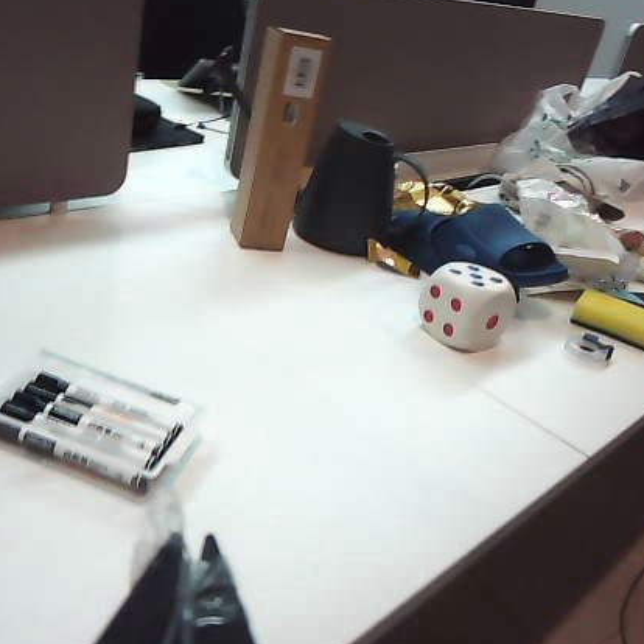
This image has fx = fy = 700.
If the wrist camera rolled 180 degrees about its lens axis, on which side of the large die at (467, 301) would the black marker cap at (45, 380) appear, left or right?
right

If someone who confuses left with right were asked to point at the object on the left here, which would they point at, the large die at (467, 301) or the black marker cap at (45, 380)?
the large die

